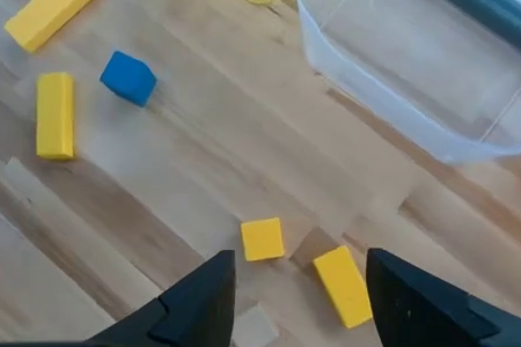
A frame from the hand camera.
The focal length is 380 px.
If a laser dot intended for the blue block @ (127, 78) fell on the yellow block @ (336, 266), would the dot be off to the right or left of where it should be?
right
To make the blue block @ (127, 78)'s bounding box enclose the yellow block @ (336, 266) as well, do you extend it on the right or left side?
right
